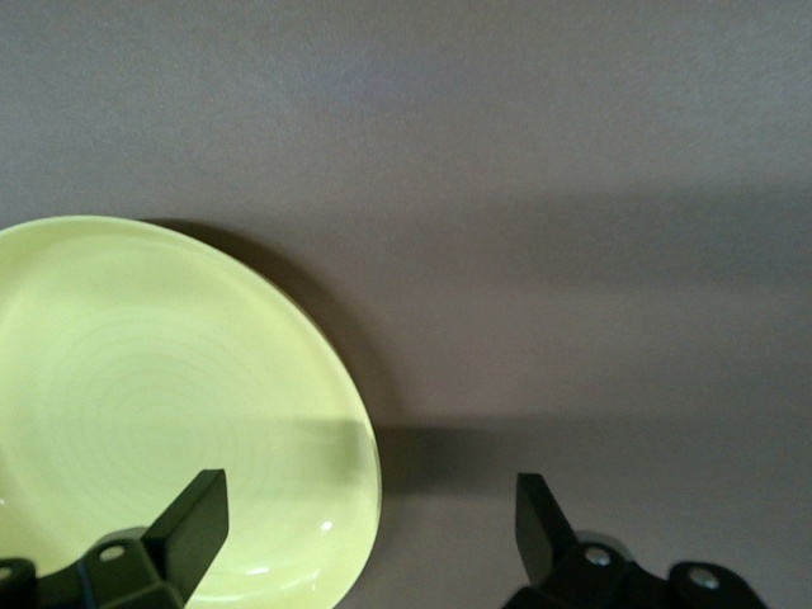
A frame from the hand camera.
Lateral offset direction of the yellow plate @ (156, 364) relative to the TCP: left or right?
left
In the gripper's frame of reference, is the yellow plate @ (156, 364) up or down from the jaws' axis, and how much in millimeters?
up by 35
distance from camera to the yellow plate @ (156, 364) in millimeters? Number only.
186
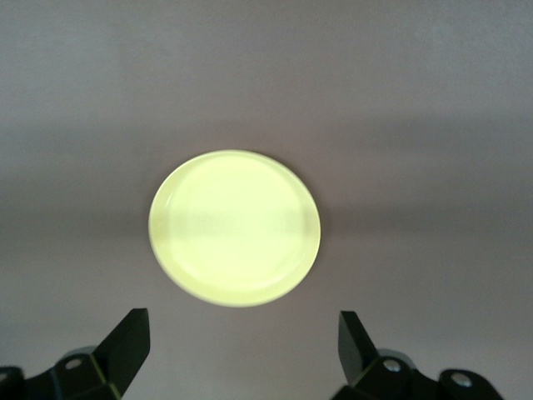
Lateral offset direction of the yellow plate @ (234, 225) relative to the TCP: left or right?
left
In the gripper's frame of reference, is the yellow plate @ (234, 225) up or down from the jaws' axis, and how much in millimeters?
up by 10
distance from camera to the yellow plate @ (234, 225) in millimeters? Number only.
361
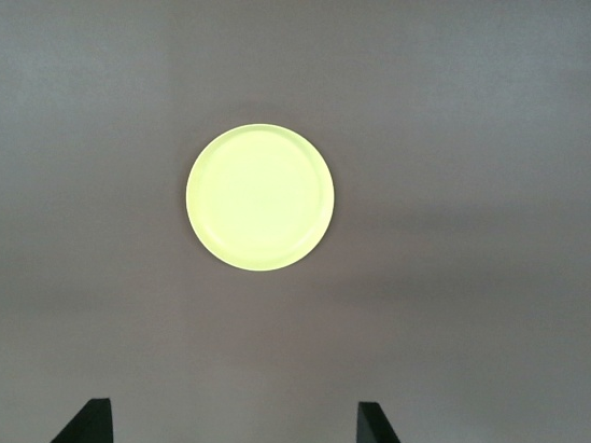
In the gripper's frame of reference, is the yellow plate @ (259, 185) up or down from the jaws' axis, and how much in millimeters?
up by 111
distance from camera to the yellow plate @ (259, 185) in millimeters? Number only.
533
